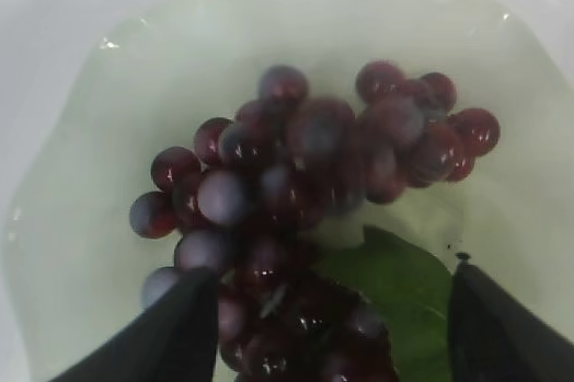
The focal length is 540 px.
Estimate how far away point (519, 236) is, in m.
0.232
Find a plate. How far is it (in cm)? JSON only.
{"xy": [540, 213], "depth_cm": 23.4}
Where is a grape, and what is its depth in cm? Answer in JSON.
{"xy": [151, 216], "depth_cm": 19.4}
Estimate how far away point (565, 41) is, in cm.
25.7
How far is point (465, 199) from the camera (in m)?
0.236
